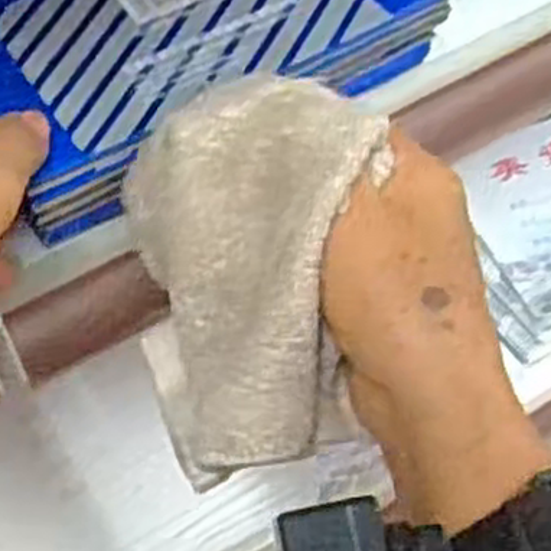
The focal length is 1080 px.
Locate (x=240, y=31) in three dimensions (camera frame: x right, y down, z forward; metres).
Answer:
(-0.014, -0.096, 0.433)

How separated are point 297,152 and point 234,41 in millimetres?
91

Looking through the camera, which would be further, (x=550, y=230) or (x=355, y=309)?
(x=550, y=230)

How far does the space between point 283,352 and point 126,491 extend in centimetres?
27.0

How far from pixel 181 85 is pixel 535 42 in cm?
18.3

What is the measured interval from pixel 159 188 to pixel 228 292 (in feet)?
0.142

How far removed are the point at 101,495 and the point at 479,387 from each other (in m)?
0.318

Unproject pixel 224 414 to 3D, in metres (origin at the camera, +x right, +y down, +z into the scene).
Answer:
(-0.017, 0.047, 0.359)

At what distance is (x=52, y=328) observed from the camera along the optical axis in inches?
16.57

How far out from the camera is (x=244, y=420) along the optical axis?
0.355 meters

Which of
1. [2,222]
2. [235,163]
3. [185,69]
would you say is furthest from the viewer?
[185,69]

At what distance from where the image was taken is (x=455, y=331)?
330 millimetres

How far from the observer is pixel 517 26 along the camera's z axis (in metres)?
0.504

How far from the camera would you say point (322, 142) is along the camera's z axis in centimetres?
35.5

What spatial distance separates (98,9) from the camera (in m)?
0.438

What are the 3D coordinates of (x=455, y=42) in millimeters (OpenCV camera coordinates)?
(80, -104, 500)

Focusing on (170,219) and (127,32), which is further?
(127,32)

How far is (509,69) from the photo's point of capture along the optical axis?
1.661 feet

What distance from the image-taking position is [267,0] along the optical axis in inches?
17.41

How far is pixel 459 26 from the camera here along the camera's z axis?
19.98 inches

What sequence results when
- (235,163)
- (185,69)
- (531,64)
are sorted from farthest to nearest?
(531,64) > (185,69) > (235,163)

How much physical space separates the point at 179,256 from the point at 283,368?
0.191 ft

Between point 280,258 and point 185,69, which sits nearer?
point 280,258
